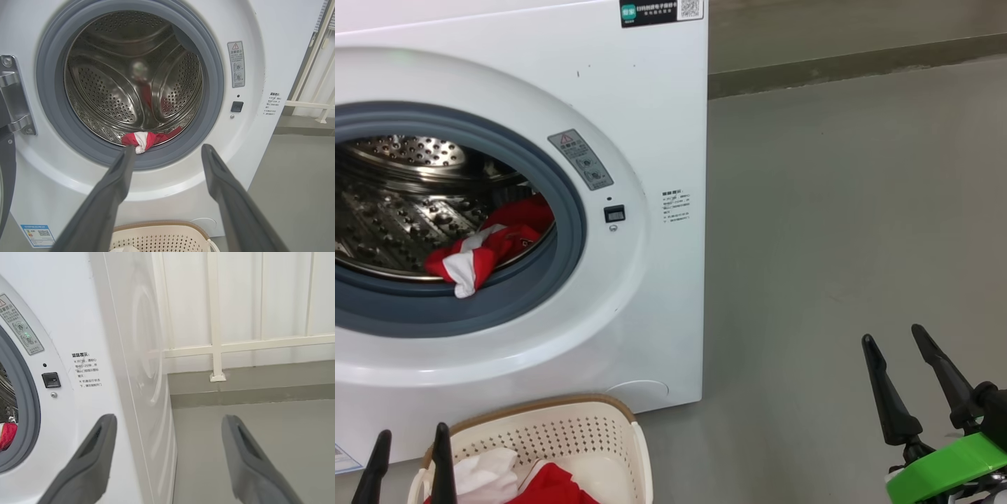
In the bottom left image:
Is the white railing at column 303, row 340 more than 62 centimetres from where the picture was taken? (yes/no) Yes.
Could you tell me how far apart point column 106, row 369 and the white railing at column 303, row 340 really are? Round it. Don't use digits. One hundred twelve centimetres.
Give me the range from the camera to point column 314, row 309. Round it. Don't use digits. One hundred nineteen centimetres.
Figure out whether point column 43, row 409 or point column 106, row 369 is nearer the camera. Point column 106, row 369.
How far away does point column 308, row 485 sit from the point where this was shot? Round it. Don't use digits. Seventy centimetres.
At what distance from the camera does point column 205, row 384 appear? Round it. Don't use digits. One hundred twenty-six centimetres.
